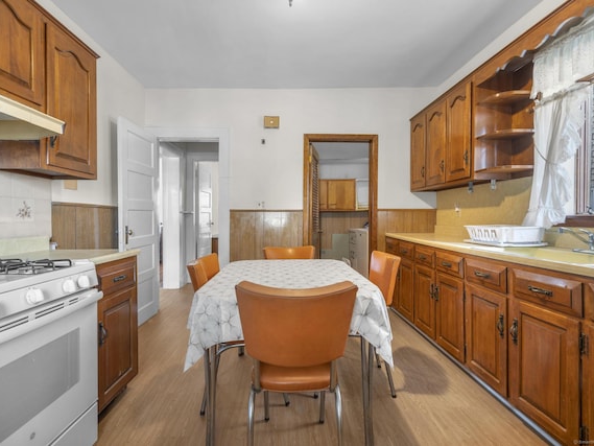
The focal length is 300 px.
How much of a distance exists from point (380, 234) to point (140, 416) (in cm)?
296

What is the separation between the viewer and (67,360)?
1.28 m

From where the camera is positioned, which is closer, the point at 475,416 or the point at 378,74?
the point at 475,416

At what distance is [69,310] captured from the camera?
124cm

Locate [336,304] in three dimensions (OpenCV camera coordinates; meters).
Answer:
(0.14, 0.28, 1.03)

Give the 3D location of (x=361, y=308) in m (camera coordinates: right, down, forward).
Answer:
(0.28, 0.37, 1.27)

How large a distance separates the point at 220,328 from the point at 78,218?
1910 mm

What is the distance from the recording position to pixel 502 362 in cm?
173

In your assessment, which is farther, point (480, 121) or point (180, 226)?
point (180, 226)

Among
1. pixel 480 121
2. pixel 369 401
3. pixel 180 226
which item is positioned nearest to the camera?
pixel 369 401

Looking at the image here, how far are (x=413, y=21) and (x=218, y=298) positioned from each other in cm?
255

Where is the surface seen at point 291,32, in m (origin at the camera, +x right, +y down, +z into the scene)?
(-0.05, -1.61, 2.50)

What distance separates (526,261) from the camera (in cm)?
154

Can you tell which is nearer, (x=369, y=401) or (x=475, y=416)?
(x=369, y=401)

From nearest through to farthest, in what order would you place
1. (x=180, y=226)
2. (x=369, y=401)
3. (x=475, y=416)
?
1. (x=369, y=401)
2. (x=475, y=416)
3. (x=180, y=226)

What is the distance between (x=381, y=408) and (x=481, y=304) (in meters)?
0.91

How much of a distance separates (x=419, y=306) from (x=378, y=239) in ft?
3.59

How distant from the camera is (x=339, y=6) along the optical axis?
218cm

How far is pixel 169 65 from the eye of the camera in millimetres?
3054

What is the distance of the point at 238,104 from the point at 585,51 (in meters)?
3.08

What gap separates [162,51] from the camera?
2804 millimetres

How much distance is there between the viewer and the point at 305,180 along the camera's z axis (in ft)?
11.9

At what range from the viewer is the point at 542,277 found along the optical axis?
1467mm
